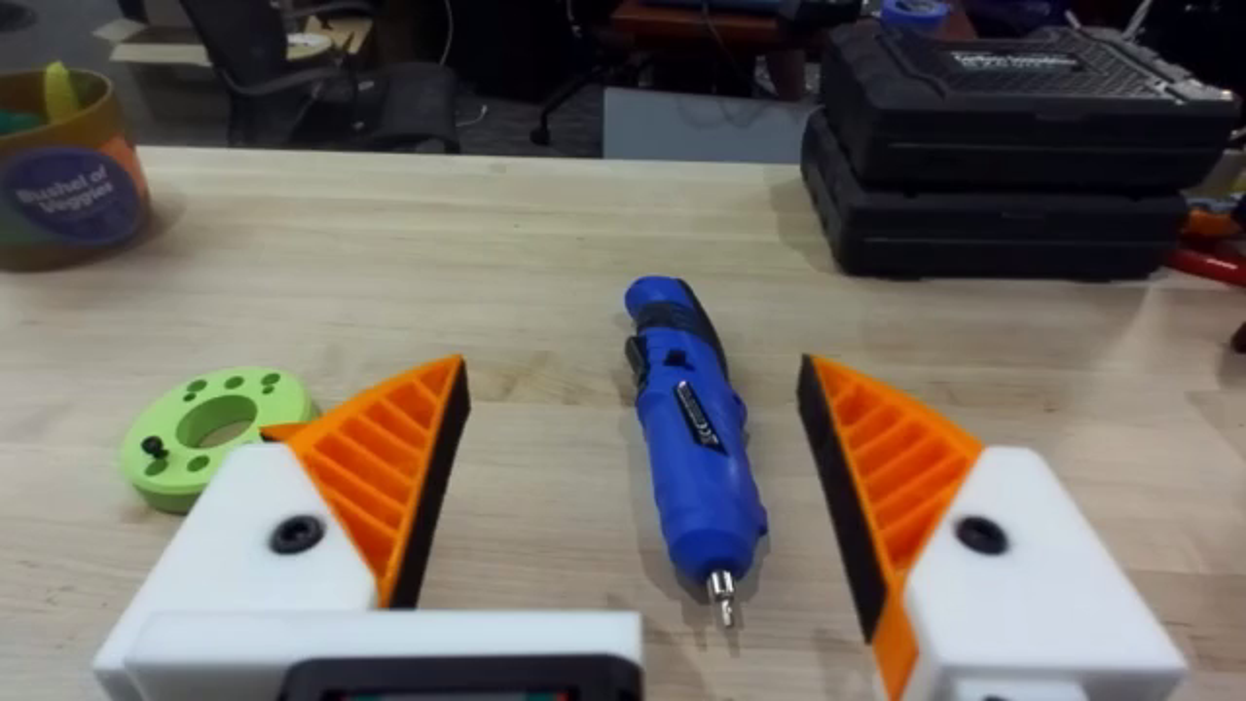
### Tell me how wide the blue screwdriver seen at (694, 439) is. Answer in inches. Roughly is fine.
~2 in

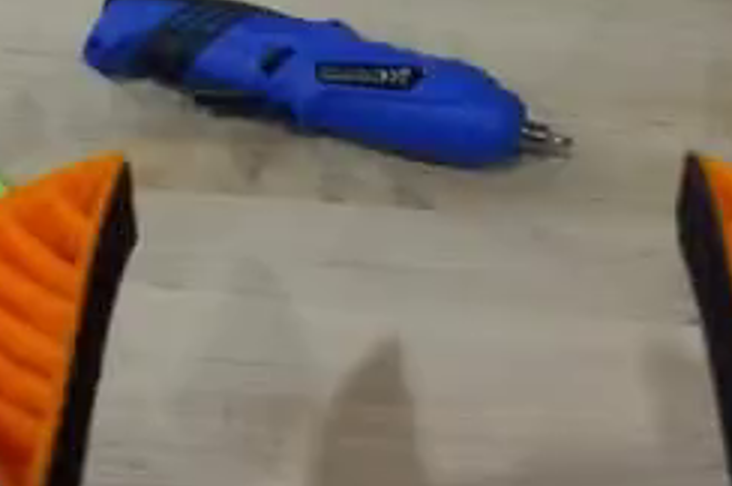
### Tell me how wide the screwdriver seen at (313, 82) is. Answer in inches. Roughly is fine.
~2 in

